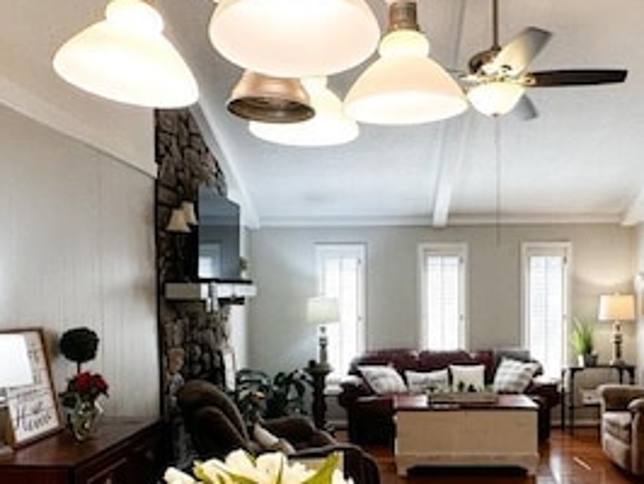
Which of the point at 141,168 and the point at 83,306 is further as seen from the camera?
the point at 141,168

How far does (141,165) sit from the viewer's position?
462 cm

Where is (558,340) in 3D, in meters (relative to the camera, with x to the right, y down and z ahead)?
(2.87, 1.21, 7.76)

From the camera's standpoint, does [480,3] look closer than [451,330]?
Yes

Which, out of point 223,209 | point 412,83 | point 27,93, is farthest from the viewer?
point 223,209

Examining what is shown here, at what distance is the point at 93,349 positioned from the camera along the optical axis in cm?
339

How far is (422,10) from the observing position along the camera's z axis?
4.27 m

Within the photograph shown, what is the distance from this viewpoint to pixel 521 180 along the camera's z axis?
6.92 meters

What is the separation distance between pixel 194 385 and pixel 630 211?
5705mm

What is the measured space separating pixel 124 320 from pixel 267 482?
3.28 meters

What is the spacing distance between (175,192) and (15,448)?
2.73 meters

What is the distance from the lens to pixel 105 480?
9.29 feet

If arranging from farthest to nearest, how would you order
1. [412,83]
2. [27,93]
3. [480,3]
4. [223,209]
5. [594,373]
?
1. [594,373]
2. [223,209]
3. [480,3]
4. [27,93]
5. [412,83]

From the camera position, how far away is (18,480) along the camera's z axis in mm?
2579

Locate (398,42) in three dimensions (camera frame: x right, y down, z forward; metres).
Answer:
(0.18, -0.45, 1.59)

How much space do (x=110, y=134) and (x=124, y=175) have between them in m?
0.34

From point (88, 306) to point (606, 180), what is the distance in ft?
17.5

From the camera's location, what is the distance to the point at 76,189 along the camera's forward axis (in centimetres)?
375

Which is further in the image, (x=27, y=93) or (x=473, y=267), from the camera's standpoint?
(x=473, y=267)

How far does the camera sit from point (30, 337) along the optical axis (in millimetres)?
3199

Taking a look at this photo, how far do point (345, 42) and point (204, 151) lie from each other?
4.96m

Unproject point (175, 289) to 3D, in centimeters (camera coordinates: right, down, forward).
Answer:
(-105, 38, 501)

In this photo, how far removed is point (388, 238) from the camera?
26.7ft
